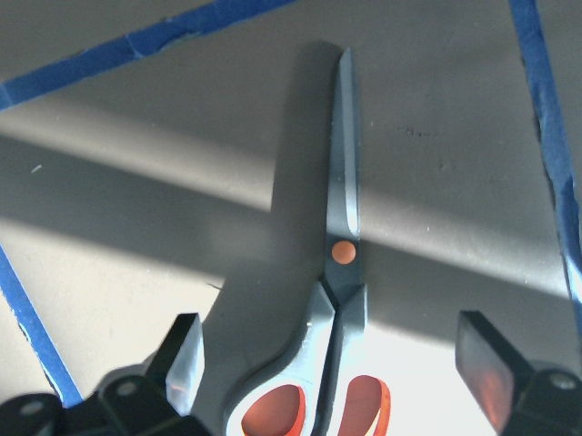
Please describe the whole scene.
A closed pair of scissors with grey and orange handles lies on a plain, pale surface, with its tip pointing toward the top of the picture. Strips of blue tape run along the surface around it, and broad shadows and bands of light cross it. Two dark gripper fingers reach in from the bottom corners.
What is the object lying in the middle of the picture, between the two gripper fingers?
A pair of scissors
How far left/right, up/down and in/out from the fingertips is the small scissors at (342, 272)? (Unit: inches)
0 inches to the right, 0 inches up and 1 inch forward
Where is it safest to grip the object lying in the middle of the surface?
By the handles, keeping the blades closed
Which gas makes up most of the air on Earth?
Nitrogen
